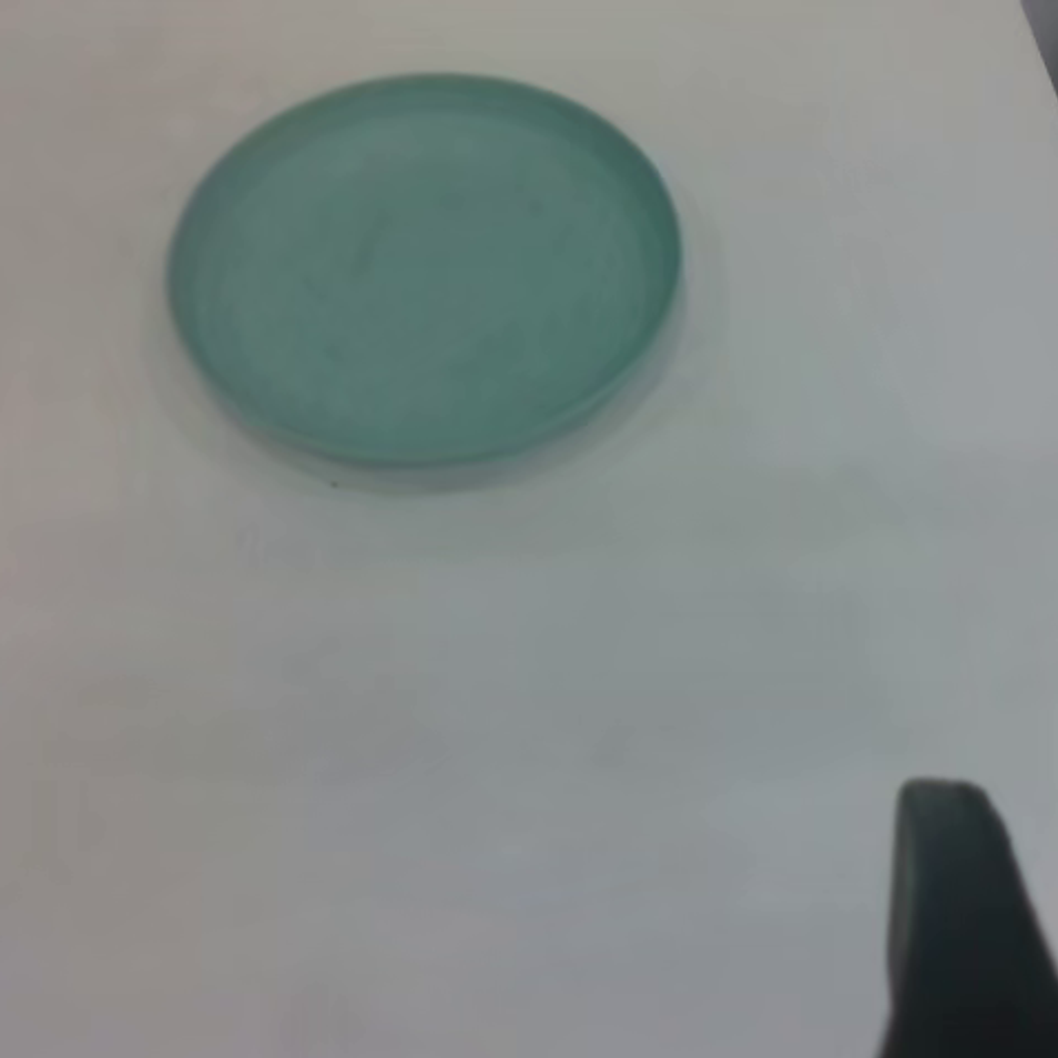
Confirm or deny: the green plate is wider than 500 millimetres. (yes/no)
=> no
